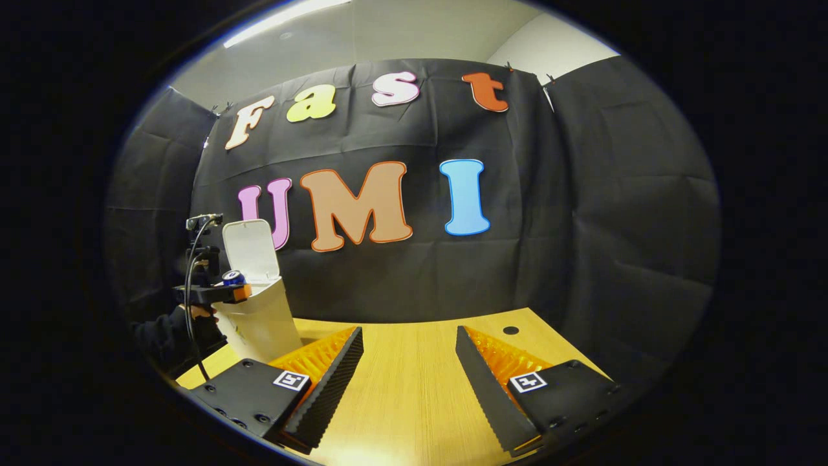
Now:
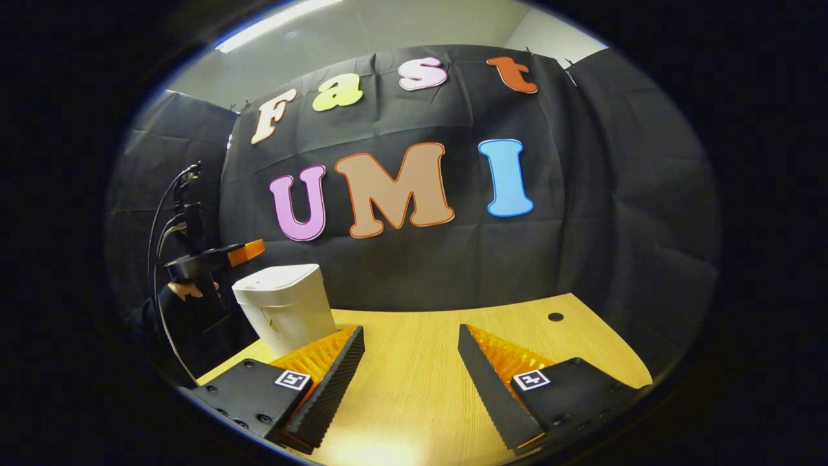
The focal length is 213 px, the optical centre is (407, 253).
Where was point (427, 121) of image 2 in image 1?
[393, 139]
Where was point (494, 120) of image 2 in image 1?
[458, 139]
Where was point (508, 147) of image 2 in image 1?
[469, 167]
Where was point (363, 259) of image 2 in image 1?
[324, 271]
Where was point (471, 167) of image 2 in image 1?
[431, 186]
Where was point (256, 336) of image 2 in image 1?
[223, 342]
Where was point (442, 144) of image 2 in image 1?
[405, 163]
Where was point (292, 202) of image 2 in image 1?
[259, 212]
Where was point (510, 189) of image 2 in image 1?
[468, 209]
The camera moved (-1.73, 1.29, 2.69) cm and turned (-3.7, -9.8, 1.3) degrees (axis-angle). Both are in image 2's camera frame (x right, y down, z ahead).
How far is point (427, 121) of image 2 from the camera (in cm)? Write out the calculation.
Match in image 1: (393, 139)
Lens distortion: too large to triangulate
Depth: about 58.4 cm
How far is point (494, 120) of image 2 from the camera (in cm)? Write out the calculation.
Match in image 1: (458, 139)
Lens distortion: too large to triangulate
Depth: about 54.5 cm
